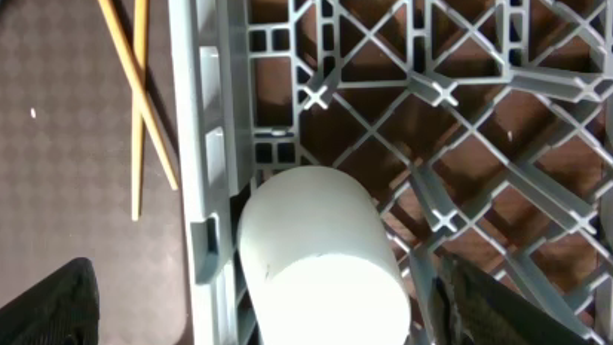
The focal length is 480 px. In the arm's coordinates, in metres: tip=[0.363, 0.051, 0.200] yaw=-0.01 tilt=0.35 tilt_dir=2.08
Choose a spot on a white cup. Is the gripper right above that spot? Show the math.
White cup: at (318, 262)
Spot straight below the gripper: (317, 139)
Gap right in the picture: about 0.008 m
Gap up in the picture: about -0.028 m
Picture right, in the arm's axes = (cos(yaw), sin(yaw)) = (cos(-0.01), sin(-0.01)) = (1.000, -0.010)
Picture up, in the arm's axes = (-sin(yaw), cos(yaw)) = (0.010, 1.000)
Move = gap right * picture right + gap up * picture up = 0.008 * (1.000, -0.010) + (-0.028) * (0.010, 1.000) = (0.008, -0.028) m
Goal = tip + move = (0.363, 0.051) + (0.008, -0.028) = (0.371, 0.023) m
Length of the move = sqrt(0.008^2 + (-0.028)^2) = 0.029 m
Lined up (within 0.02 m)? 0.029 >= 0.02, so no
